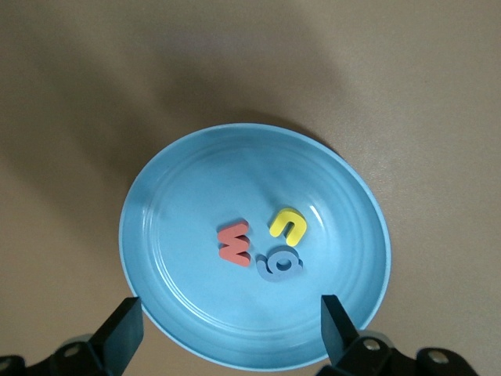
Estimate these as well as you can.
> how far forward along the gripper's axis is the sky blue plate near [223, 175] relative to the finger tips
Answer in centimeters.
6.5 cm
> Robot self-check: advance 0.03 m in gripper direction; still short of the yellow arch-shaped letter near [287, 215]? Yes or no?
yes
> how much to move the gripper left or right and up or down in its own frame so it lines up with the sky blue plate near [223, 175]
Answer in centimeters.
1.0 cm to the left, then 6.2 cm up
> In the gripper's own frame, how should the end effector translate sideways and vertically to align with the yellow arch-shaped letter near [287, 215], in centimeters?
3.7 cm to the right, then 3.4 cm up
